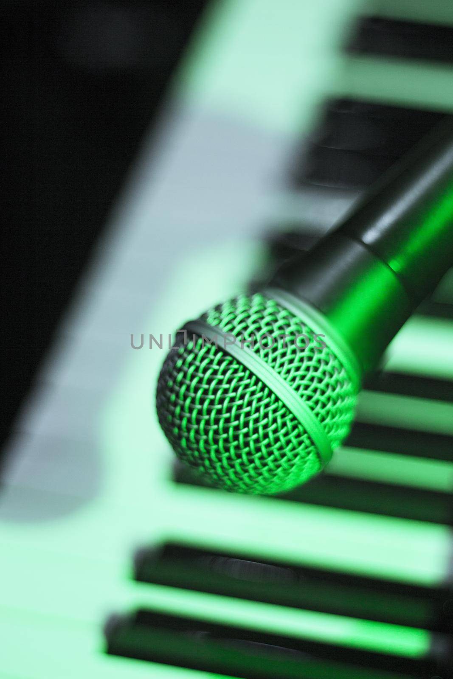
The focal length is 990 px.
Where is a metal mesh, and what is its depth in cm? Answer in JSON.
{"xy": [246, 405], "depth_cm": 22.0}
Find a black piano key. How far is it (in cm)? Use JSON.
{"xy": [372, 127], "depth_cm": 38.2}
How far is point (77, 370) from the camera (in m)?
0.35
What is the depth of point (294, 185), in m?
0.37
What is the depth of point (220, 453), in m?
0.22
